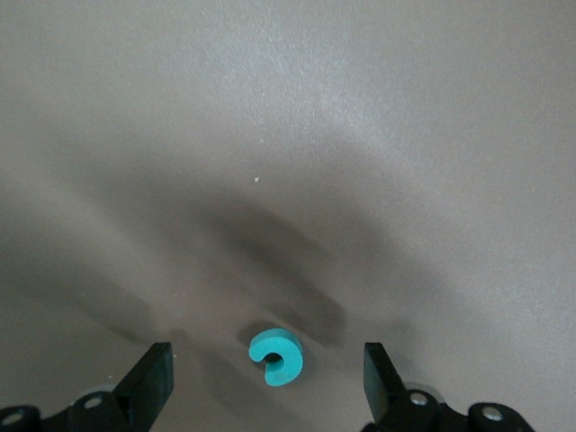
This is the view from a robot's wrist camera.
How far does the camera sit from the spot at (138, 17)? No need to be exact. Answer: About 0.14 metres
Estimate the camera's range to the spot at (370, 15). No need to be exact. Answer: About 0.13 metres
What is the true 3D distance from the spot at (285, 73) to the spot at (103, 150)? No need to be exact. Answer: About 0.08 metres
Please verify whether the lens is less than 0.29 metres from the spot at (285, 73). (Y/N) Answer: Y
Range to the spot at (433, 301)? No need to be exact. Answer: About 0.16 metres
